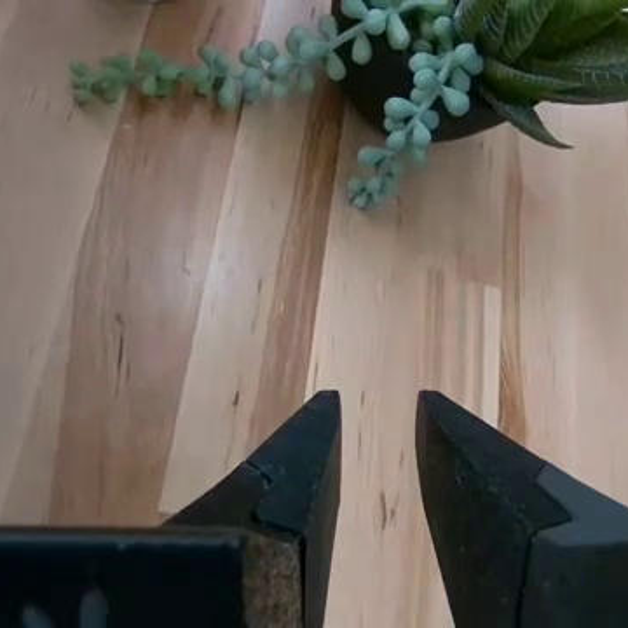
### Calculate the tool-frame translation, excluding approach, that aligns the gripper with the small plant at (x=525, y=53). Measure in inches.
The gripper should go 2.1 inches right and 3.0 inches up.

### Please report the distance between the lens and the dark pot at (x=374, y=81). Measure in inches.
It's roughly 8.8 inches from the lens.

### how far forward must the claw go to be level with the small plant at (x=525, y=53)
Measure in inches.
4.4 inches from the fingertips.

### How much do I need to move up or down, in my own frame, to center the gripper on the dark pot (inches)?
Looks like 2.7 inches up.

